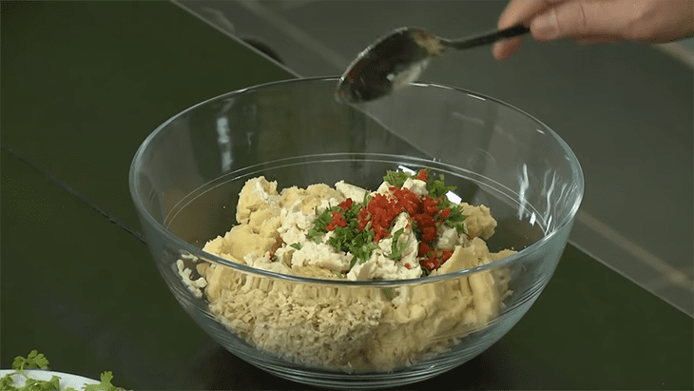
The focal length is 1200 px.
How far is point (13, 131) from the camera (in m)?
0.911
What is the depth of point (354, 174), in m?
0.770
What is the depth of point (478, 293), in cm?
59.4
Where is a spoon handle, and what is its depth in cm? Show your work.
Position in the image: (488, 37)
Edges: (447, 46), (529, 29)
Size in pixels = sqrt((529 - 447)**2 + (46 - 29)**2) = 84 px
Actual size ~ 4.7 cm
Distance from the camera = focal length * actual size / size in pixels = 1200 * 4.7 / 84 = 67.1 cm
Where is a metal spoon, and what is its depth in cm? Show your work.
Position in the image: (404, 61)
Edges: (337, 84), (522, 25)
Size in pixels = sqrt((522 - 337)**2 + (84 - 25)**2) = 194 px
Actual size ~ 11.2 cm
Distance from the camera = focal length * actual size / size in pixels = 1200 * 11.2 / 194 = 69.3 cm
